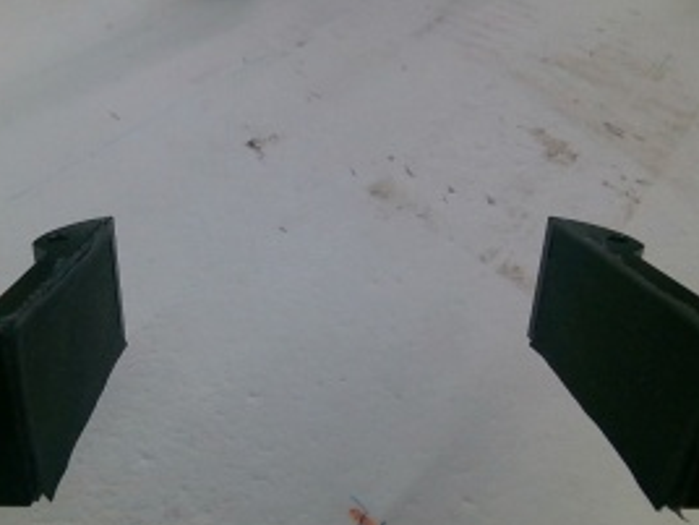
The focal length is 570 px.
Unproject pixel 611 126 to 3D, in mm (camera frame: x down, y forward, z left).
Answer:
(-56, 246, -106)

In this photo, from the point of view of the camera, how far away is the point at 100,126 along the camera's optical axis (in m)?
0.208

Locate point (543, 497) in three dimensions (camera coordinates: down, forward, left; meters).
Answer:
(0.056, 0.143, -0.045)

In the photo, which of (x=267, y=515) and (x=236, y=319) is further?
(x=236, y=319)

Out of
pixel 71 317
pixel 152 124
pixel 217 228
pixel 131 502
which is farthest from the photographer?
pixel 152 124

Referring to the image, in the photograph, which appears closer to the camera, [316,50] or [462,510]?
[462,510]

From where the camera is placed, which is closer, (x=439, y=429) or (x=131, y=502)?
(x=131, y=502)

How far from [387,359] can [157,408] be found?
0.063 metres

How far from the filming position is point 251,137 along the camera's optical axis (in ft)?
0.702

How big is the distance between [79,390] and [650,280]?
86 mm

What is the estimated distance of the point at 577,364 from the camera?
10.0 centimetres

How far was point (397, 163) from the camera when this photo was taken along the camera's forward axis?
21.4 cm

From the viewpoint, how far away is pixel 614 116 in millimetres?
251

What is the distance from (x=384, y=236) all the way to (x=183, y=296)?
6.8cm

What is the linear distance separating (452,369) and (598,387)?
6.8 centimetres

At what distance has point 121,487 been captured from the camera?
12.8 cm

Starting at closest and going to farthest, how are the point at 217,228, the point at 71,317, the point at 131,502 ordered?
the point at 71,317 → the point at 131,502 → the point at 217,228

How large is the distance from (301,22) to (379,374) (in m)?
0.192

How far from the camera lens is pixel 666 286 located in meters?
0.085

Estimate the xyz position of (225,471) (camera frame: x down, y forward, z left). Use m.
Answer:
(0.050, 0.134, 0.030)

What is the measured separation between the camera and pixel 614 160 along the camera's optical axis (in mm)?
231

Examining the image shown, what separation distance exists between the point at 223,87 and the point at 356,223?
3.60 inches

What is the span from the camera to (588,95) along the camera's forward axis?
0.260 meters
